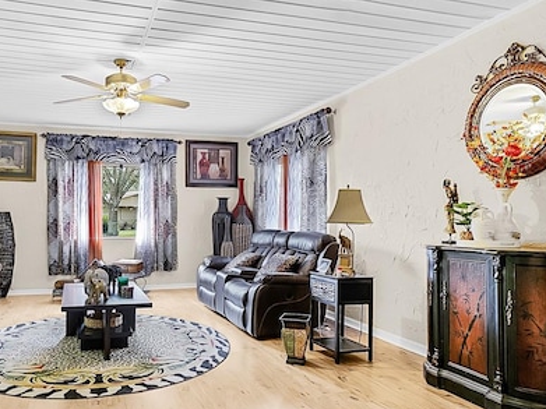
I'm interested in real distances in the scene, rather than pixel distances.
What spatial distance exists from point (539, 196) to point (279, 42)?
2108 mm

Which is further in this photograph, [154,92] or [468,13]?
[154,92]

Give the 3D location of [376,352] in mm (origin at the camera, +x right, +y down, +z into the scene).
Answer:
(874, 1277, 4251)

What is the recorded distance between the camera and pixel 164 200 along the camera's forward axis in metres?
7.37

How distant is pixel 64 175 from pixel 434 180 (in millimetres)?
5113

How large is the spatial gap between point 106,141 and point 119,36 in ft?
12.3

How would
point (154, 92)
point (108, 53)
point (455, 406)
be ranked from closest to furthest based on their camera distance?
point (455, 406) < point (108, 53) < point (154, 92)

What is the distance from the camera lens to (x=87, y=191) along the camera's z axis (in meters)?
6.93

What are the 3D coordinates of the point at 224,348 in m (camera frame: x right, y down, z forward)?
(-0.44, 1.27, 4.19)

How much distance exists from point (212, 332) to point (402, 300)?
1812mm

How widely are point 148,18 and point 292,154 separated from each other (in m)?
3.32

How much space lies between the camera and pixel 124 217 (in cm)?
736

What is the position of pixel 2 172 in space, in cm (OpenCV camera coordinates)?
(-389, -47, 655)

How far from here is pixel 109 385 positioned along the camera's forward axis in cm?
312

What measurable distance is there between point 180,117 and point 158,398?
4316 millimetres

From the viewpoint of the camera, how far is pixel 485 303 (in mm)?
3118

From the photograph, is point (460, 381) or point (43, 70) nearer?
point (460, 381)

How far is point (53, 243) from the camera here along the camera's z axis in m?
6.69

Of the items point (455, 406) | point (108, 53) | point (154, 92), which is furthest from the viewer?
point (154, 92)

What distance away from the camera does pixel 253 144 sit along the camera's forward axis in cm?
754

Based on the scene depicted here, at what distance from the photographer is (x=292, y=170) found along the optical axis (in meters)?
6.47

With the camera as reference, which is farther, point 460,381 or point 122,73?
point 122,73

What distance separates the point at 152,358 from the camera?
3.78 metres
